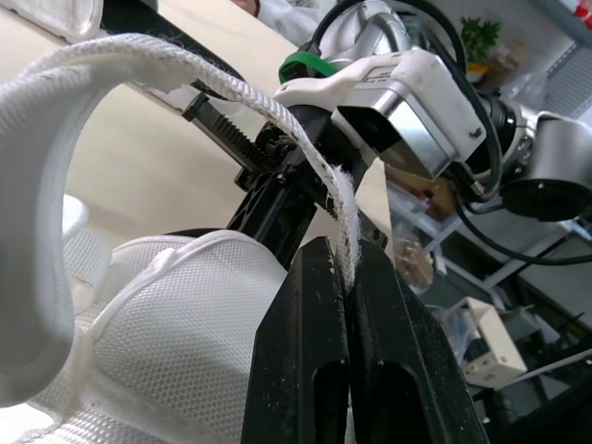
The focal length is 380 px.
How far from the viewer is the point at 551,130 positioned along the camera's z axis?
0.895 ft

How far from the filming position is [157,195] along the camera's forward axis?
22.8cm

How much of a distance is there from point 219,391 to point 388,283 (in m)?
0.045

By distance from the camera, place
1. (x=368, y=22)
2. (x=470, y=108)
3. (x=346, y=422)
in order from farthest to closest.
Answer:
(x=368, y=22), (x=470, y=108), (x=346, y=422)

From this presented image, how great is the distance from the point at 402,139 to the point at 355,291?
0.262ft

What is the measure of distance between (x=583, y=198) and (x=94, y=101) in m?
0.315

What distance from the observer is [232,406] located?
0.270 feet

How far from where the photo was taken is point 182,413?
0.255 ft

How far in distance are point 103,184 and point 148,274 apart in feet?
0.440

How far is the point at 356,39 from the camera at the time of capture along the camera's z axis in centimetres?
20.2

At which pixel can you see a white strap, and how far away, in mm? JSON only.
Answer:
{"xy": [183, 72], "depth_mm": 65}

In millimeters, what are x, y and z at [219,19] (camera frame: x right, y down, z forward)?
(-101, -268, 499)

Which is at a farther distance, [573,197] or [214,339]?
[573,197]

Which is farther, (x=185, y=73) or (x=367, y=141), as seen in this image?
(x=367, y=141)

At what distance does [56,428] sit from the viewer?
76 mm

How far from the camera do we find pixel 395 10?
0.206 metres

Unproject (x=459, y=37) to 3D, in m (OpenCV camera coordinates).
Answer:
(0.086, -0.097, 0.197)

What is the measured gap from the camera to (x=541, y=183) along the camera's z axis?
269mm
